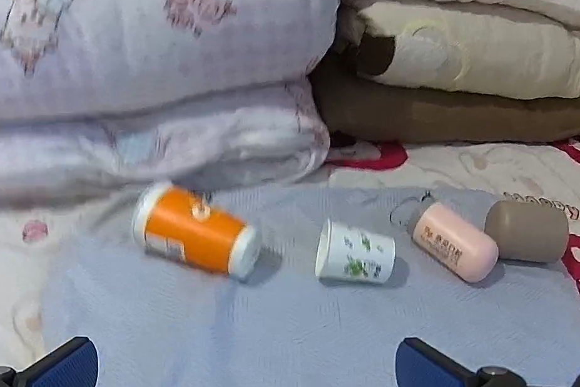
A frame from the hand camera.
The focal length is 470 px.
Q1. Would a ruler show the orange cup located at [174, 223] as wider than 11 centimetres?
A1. no

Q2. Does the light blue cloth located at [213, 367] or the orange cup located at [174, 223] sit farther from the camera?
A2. the orange cup

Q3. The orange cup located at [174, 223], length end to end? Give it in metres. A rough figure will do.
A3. 0.15 metres

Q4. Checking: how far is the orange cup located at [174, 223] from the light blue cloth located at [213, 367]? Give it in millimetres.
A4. 165 millimetres

